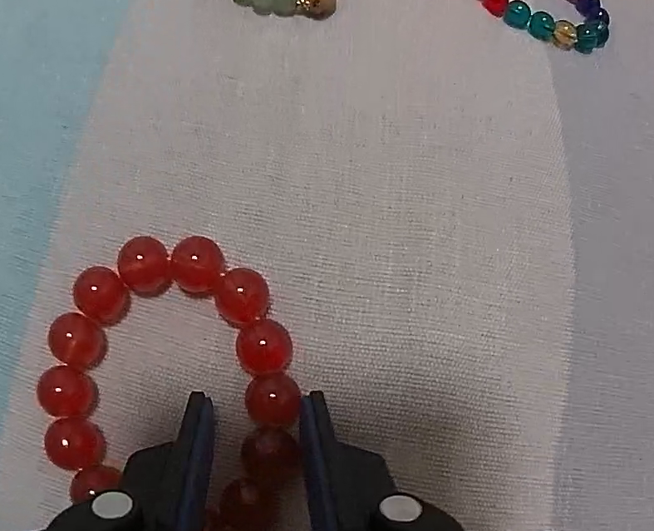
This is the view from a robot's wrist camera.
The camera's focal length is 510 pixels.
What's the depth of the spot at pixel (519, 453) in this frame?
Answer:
115 millimeters
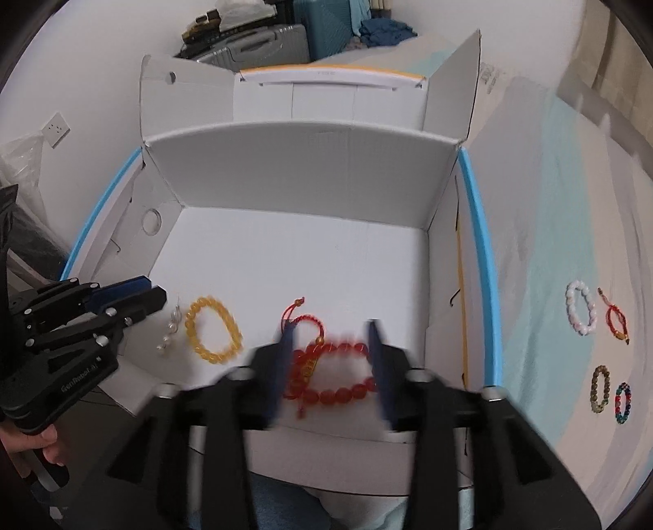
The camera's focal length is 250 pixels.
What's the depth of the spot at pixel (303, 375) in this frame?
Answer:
198 millimeters
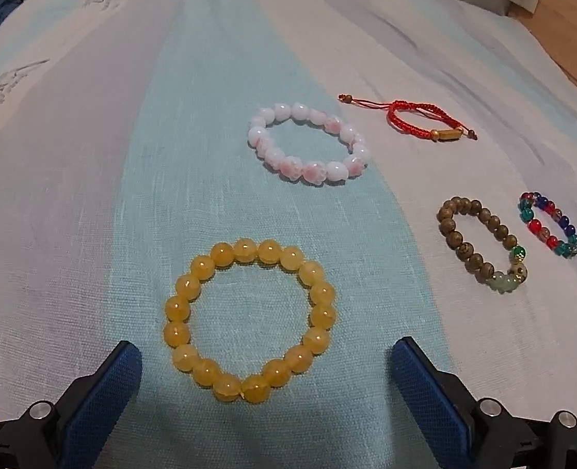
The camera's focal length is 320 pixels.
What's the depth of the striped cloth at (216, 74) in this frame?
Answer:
243 millimeters
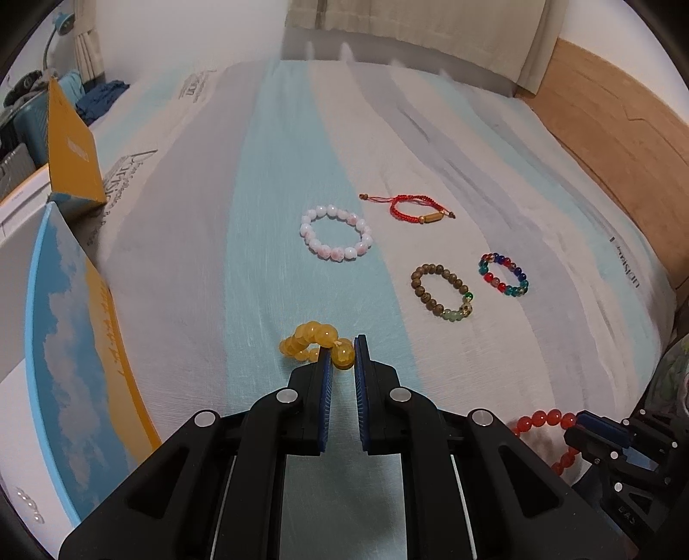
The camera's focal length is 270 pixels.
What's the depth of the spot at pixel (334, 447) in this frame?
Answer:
153 millimeters
